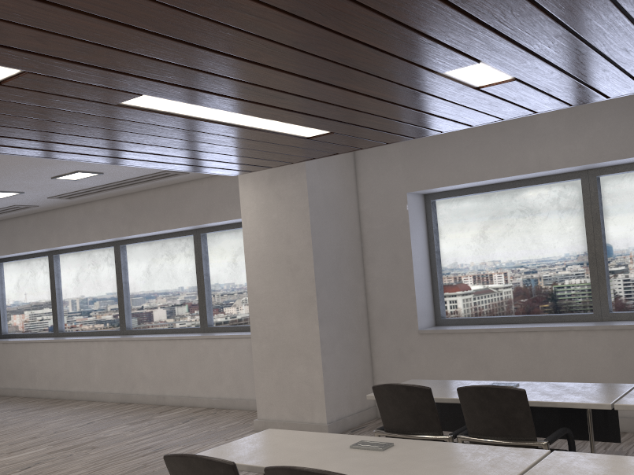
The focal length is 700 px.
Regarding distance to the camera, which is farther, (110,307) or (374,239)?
(110,307)

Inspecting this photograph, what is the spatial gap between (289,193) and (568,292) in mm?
2881

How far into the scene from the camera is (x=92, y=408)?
974 cm

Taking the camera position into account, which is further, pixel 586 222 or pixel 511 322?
pixel 511 322

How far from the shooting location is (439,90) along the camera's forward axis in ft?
11.8

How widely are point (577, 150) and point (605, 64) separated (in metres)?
2.93

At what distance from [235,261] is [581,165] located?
4756 millimetres

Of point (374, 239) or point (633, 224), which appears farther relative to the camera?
point (374, 239)

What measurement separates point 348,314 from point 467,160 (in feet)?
6.47

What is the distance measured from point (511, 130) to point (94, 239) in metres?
6.49

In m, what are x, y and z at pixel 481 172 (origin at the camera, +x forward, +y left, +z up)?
(6.68, -1.59, 0.63)

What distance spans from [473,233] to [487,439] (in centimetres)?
386

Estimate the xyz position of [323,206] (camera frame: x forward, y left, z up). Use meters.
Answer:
(7.04, -0.07, 0.31)

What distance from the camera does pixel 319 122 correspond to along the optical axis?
163 inches

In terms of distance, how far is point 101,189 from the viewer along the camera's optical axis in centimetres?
919

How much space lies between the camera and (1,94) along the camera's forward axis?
3.13m

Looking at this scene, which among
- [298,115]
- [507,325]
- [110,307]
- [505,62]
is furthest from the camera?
[110,307]

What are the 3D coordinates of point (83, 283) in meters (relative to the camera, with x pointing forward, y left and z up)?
(11.30, 3.71, -0.74)

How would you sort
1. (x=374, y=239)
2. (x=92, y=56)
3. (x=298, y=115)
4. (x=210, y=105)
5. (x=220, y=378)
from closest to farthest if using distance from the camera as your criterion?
(x=92, y=56), (x=210, y=105), (x=298, y=115), (x=374, y=239), (x=220, y=378)

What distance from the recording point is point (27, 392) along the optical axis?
11475 millimetres

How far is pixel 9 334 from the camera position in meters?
12.5

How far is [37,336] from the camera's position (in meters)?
12.0

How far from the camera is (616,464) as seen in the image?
249cm
